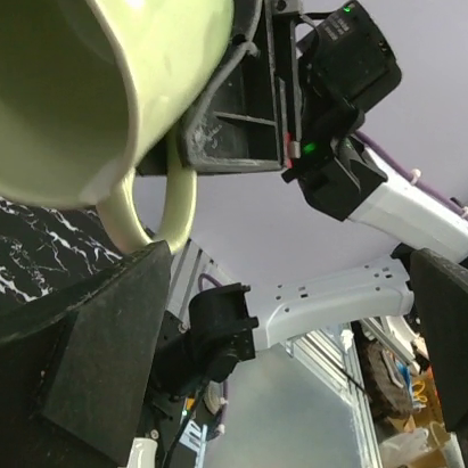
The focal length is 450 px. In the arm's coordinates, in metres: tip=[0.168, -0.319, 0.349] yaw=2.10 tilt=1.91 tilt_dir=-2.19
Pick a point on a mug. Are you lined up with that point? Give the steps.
Mug: pixel (46, 60)
Where the gripper would land if lowered vertically: left of the picture
Gap right in the picture: about -0.107 m (measured in the arm's xy plane; from this camera angle, the point appears right of the landing spot)
Gap up in the picture: about 0.037 m
Picture right, in the arm's axes = (cos(yaw), sin(yaw)) = (cos(2.10), sin(2.10)) = (-0.505, 0.863)
Picture up, in the arm's axes = (-sin(yaw), cos(yaw)) = (-0.863, -0.505)
Move = gap right * picture right + gap up * picture up = -0.107 * (-0.505, 0.863) + 0.037 * (-0.863, -0.505) = (0.022, -0.111) m
New position = tip + move = (0.168, -0.319) + (0.022, -0.111) = (0.190, -0.430) m
Length of the move = sqrt(0.022^2 + (-0.111)^2) = 0.113 m
Lined up (within 0.02 m)? 0.113 >= 0.02, so no
